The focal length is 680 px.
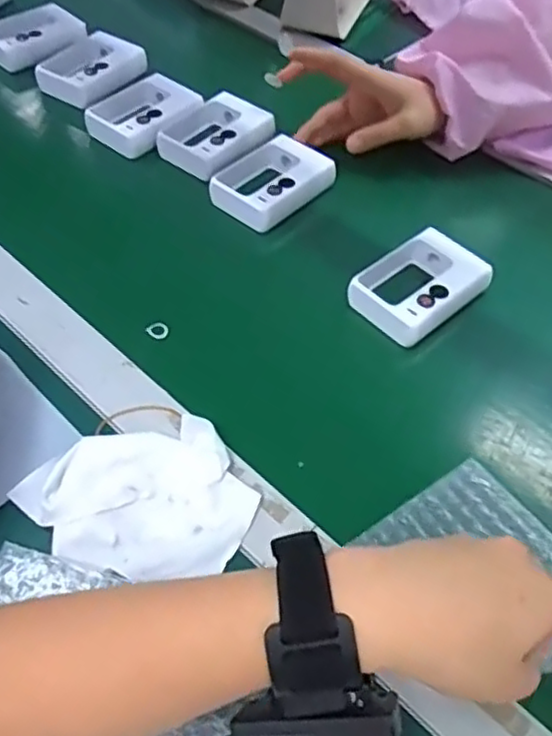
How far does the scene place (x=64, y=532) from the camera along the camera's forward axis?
0.38m

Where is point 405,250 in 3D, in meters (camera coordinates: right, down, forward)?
(0.101, -0.091, 0.523)

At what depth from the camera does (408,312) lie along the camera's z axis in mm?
474

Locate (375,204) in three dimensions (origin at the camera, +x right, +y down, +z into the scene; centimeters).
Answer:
(8.8, -14.5, 59.7)

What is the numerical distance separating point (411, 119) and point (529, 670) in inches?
17.64

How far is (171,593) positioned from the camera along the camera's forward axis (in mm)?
293

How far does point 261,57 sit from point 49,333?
1.498 ft

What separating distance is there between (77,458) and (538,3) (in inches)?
21.53

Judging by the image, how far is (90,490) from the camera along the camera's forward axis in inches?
15.31

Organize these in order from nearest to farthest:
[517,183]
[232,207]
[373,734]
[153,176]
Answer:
[373,734] < [232,207] < [517,183] < [153,176]

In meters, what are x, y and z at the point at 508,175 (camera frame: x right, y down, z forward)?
(0.211, -0.175, 0.609)

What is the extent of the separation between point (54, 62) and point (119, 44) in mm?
72

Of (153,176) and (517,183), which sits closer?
(517,183)

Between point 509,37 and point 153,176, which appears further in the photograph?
point 153,176

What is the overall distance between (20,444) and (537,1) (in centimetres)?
56.4

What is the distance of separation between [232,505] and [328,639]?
0.483ft

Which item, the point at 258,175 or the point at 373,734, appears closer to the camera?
the point at 373,734

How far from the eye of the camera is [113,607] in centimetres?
29.3

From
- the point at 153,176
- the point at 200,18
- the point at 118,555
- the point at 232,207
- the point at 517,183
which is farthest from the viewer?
the point at 200,18

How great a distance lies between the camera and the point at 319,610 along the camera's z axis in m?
0.27

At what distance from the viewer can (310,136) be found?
611mm

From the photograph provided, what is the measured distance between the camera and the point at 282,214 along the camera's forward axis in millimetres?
559

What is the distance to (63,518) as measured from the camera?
0.38 metres
